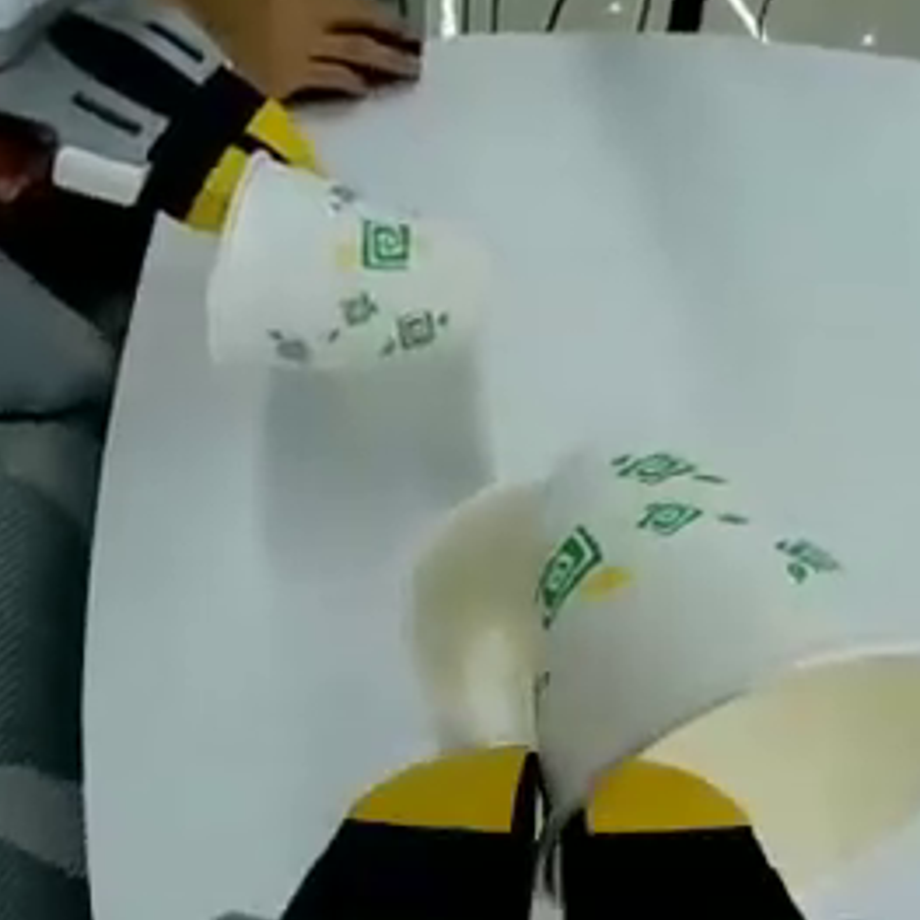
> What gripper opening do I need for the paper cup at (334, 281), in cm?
5.2 centimetres
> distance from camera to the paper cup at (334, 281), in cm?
20.5 centimetres
